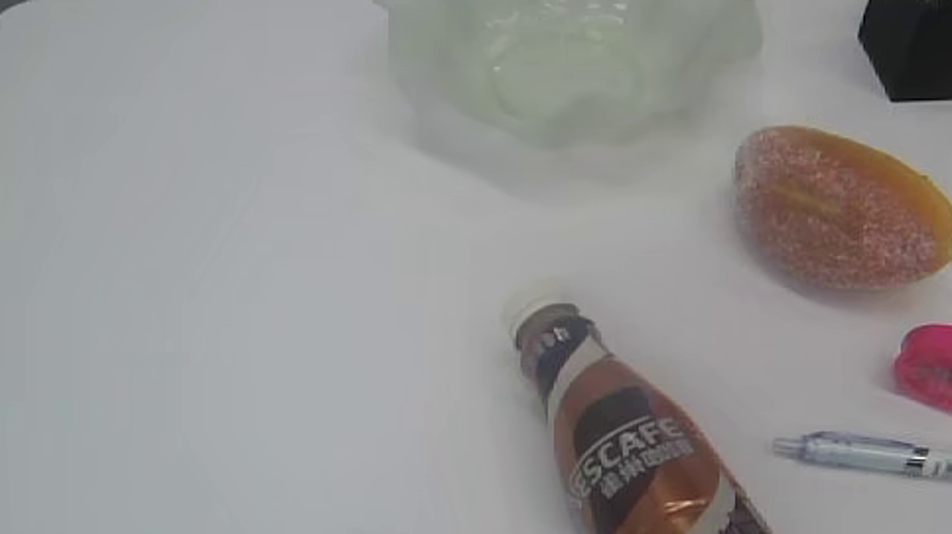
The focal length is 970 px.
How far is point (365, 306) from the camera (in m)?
0.47
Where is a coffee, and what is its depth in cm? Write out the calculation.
Location: (631, 475)
Opposite edges: (572, 502), (690, 420)
Apparent size = √((690 − 572)² + (502 − 420)²) = 144 px
True size ≈ 5.4 cm
Depth = focal length × true size / apparent size = 970 × 5.4 / 144 = 36.4 cm
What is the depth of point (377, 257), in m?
0.49
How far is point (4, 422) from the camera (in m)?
0.43
